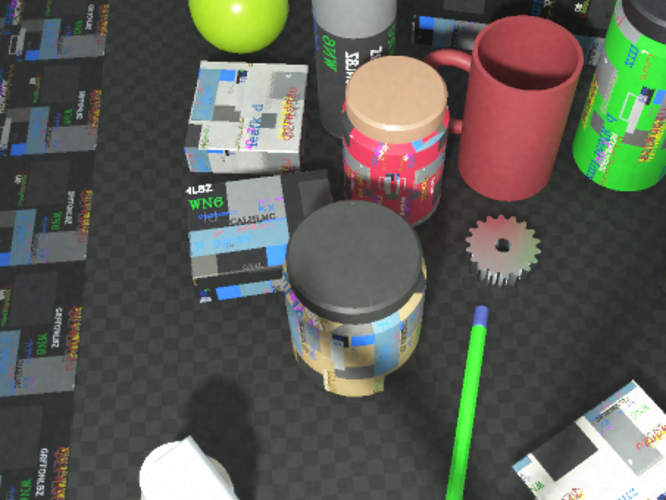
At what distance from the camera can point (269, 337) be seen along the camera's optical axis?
20.94 inches

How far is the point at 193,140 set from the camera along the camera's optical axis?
1.932 feet

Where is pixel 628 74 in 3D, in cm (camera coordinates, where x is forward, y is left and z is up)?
(50.3, -17.5, 10.4)

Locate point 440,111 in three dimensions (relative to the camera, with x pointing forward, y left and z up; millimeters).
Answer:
(497, -62, 80)

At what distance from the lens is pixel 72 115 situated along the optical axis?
1.819 metres

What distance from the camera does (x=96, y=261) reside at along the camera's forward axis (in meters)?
0.568

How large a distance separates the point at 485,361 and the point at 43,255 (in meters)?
1.276

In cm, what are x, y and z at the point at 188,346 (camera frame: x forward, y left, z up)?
(53.0, 8.8, -5.9)

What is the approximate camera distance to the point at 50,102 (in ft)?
6.042

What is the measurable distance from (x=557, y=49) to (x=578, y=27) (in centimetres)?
10.1

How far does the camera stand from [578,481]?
44.5 centimetres

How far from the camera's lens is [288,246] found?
0.448m

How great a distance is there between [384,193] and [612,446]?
20.2 centimetres

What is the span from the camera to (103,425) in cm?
50.3

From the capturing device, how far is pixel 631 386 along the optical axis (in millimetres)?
474
